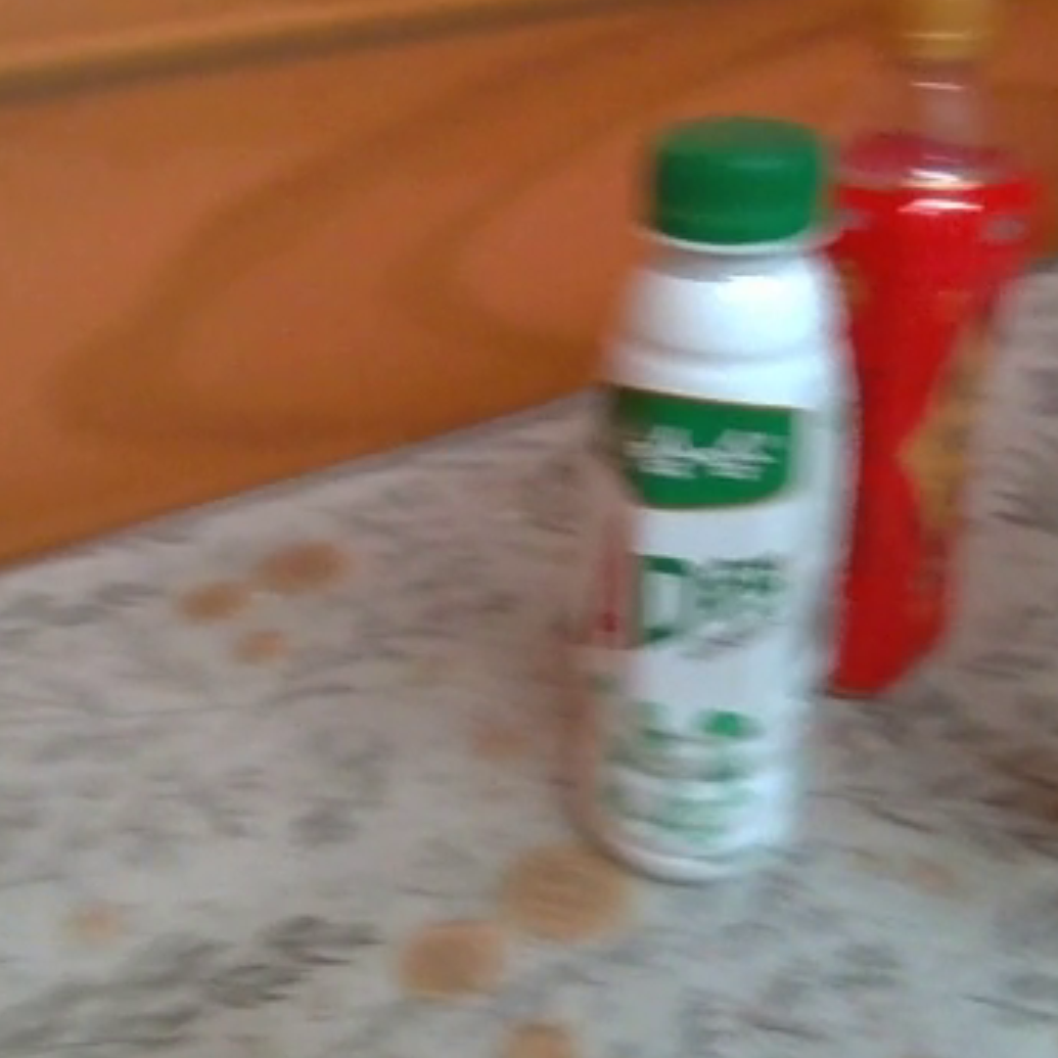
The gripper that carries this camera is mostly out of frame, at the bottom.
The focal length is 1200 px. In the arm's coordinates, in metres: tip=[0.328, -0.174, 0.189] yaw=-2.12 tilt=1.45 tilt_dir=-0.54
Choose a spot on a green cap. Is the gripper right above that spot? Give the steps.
Green cap: pixel (737, 179)
Where the gripper would land: below the picture
Error right in the picture ≈ 0.046 m
Error up in the picture ≈ 0.188 m
Picture right, in the arm's axes = (cos(yaw), sin(yaw)) = (cos(-2.12), sin(-2.12)) = (-0.522, -0.853)
Picture up, in the arm's axes = (-sin(yaw), cos(yaw)) = (0.853, -0.522)
Move = error right * picture right + error up * picture up = 0.046 * (-0.522, -0.853) + 0.188 * (0.853, -0.522) = (0.136, -0.137) m
New position = tip + move = (0.328, -0.174) + (0.136, -0.137) = (0.464, -0.311) m
Length of the move = sqrt(0.136^2 + (-0.137)^2) = 0.193 m
Lined up (within 0.02 m)? 0.193 >= 0.02, so no
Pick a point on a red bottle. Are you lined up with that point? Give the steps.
Red bottle: pixel (936, 203)
Where the gripper would land: below the picture
Error right in the picture ≈ 0.111 m
Error up in the picture ≈ 0.259 m
Picture right, in the arm's axes = (cos(yaw), sin(yaw)) = (cos(-2.12), sin(-2.12)) = (-0.522, -0.853)
Picture up, in the arm's axes = (-sin(yaw), cos(yaw)) = (0.853, -0.522)
Move = error right * picture right + error up * picture up = 0.111 * (-0.522, -0.853) + 0.259 * (0.853, -0.522) = (0.163, -0.230) m
New position = tip + move = (0.328, -0.174) + (0.163, -0.230) = (0.491, -0.404) m
Length of the move = sqrt(0.163^2 + (-0.230)^2) = 0.282 m
Lined up (within 0.02 m)? 0.282 >= 0.02, so no
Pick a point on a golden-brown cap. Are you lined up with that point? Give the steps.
Golden-brown cap: pixel (943, 10)
Where the gripper would land: below the picture
Error right in the picture ≈ 0.110 m
Error up in the picture ≈ 0.272 m
Picture right, in the arm's axes = (cos(yaw), sin(yaw)) = (cos(-2.12), sin(-2.12)) = (-0.522, -0.853)
Picture up, in the arm's axes = (-sin(yaw), cos(yaw)) = (0.853, -0.522)
Move = error right * picture right + error up * picture up = 0.110 * (-0.522, -0.853) + 0.272 * (0.853, -0.522) = (0.175, -0.236) m
New position = tip + move = (0.328, -0.174) + (0.175, -0.236) = (0.503, -0.410) m
Length of the move = sqrt(0.175^2 + (-0.236)^2) = 0.294 m
Lined up (within 0.02 m)? 0.294 >= 0.02, so no
